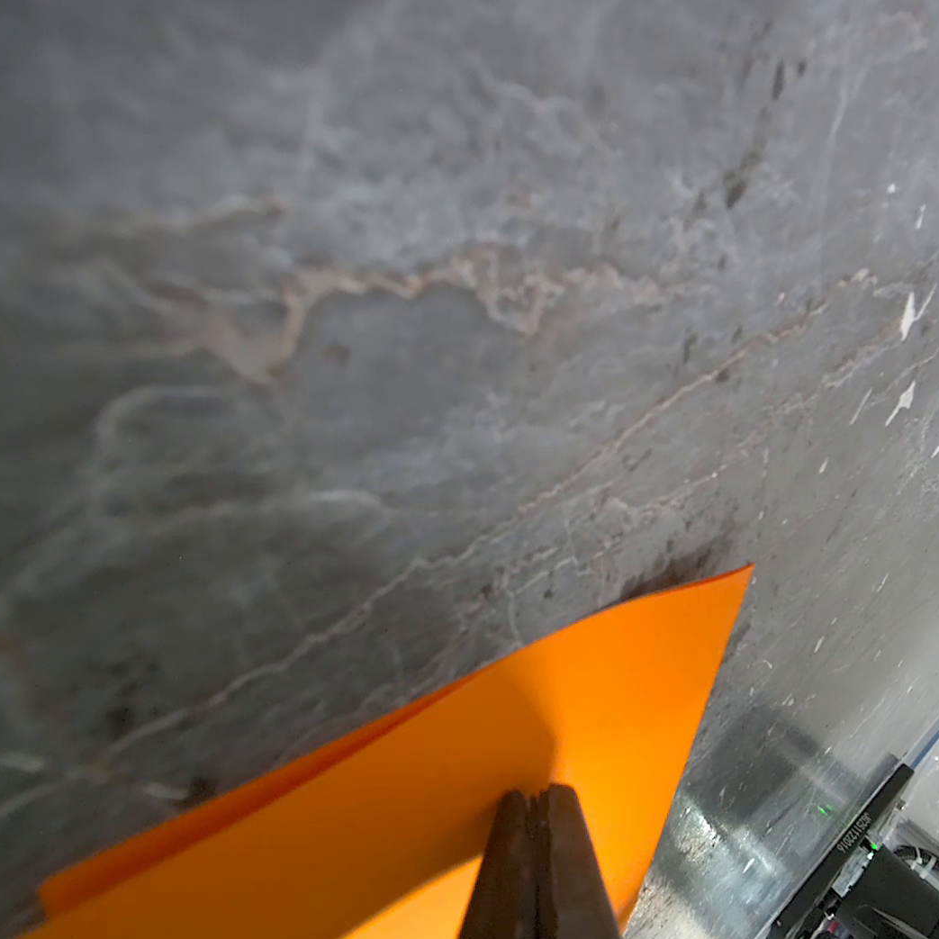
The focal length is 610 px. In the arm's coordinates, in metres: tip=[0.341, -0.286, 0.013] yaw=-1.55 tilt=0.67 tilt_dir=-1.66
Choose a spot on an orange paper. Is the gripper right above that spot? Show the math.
Orange paper: pixel (266, 925)
Going straight down, the gripper lands at: (517, 812)
Offset right in the image ≈ -0.036 m
Offset up in the image ≈ 0.016 m, after correcting for the viewing angle (in raw pixels, the point is below the landing spot)
Image right, in the arm's axes = (cos(yaw), sin(yaw)) = (cos(-1.55), sin(-1.55)) = (0.021, -1.000)
Image up, in the arm's axes = (-sin(yaw), cos(yaw)) = (1.000, 0.021)
Move = offset right × image right + offset up × image up = -0.036 × (0.021, -1.000) + 0.016 × (1.000, 0.021) = (0.015, 0.036) m
New position = tip + move = (0.341, -0.286) + (0.015, 0.036) = (0.356, -0.250) m
Distance to move = √(0.015² + 0.036²) = 0.039 m
Lined up (within 0.02 m)? 0.039 ≥ 0.02, so no
